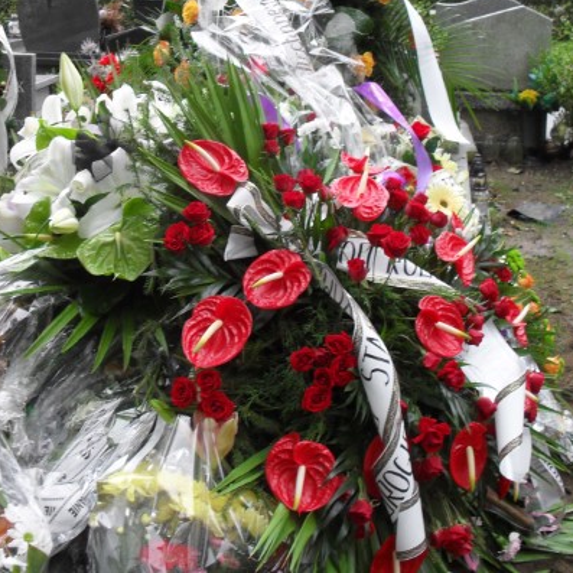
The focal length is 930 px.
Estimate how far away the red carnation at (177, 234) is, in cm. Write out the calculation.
Edge pixels: (176, 222), (176, 252)
Real size ≈ 6.3 cm
Size in the image = 252 − 222 = 30 px
Depth = focal length × real size / size in the image = 930 × 6.3 / 30 = 195.3 cm
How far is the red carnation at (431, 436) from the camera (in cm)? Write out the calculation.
Edge pixels: (438, 420), (424, 452)
Real size ≈ 6.8 cm
Size in the image = √((438 − 424)² + (452 − 420)²) = 35 px
Depth = focal length × real size / size in the image = 930 × 6.8 / 35 = 180.7 cm
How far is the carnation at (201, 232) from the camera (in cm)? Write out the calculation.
Edge pixels: (189, 235), (216, 235)
Real size ≈ 5.6 cm
Size in the image = 216 − 189 = 27 px
Depth = focal length × real size / size in the image = 930 × 5.6 / 27 = 192.9 cm
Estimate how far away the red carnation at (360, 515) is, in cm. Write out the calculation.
Edge pixels: (360, 498), (360, 538)
Real size ≈ 7.4 cm
Size in the image = 538 − 498 = 40 px
Depth = focal length × real size / size in the image = 930 × 7.4 / 40 = 172.1 cm
